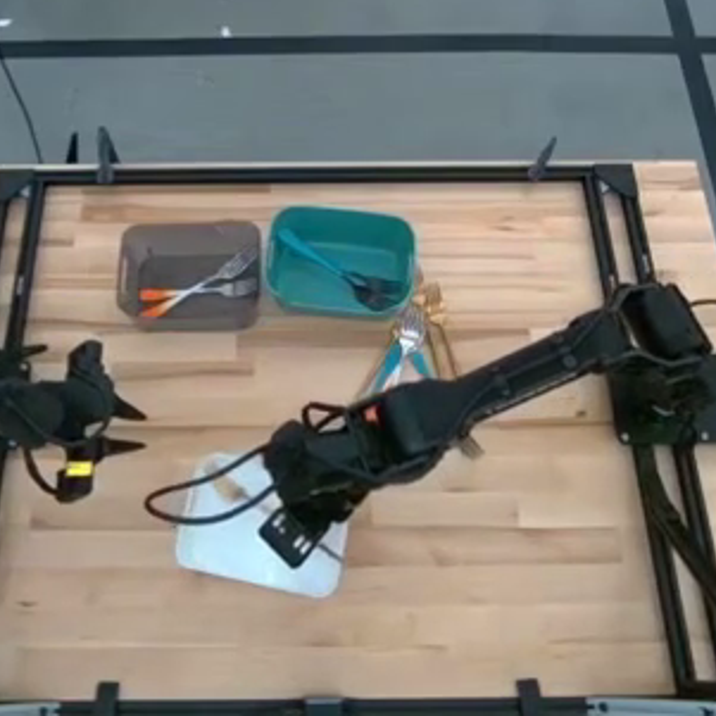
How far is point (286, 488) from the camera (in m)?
0.708
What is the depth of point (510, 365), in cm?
68.0
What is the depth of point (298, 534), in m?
0.764
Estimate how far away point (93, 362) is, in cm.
82.0
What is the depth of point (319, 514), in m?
0.814
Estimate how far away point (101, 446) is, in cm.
83.7
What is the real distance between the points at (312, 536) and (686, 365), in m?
0.391
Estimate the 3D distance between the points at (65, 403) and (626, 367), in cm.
56.0
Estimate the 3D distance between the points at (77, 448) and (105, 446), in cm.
3.1
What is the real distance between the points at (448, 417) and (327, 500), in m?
0.180
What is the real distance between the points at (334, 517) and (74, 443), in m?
0.297
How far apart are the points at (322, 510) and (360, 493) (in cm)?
5.5
